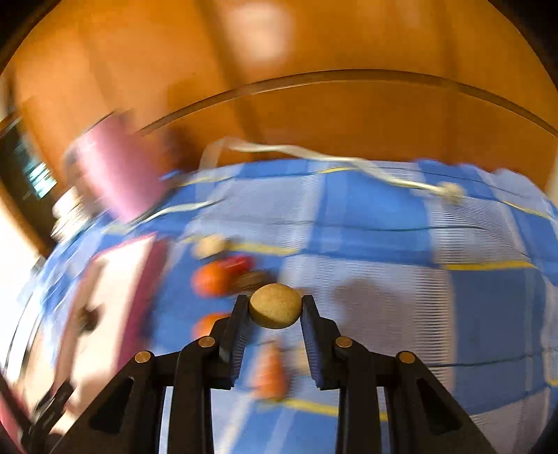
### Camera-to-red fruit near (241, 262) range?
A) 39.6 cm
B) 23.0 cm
B)

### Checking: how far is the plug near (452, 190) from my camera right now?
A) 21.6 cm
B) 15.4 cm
A)

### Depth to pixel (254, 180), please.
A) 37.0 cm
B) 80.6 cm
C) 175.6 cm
A)

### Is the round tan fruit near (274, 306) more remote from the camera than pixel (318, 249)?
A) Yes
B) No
B)

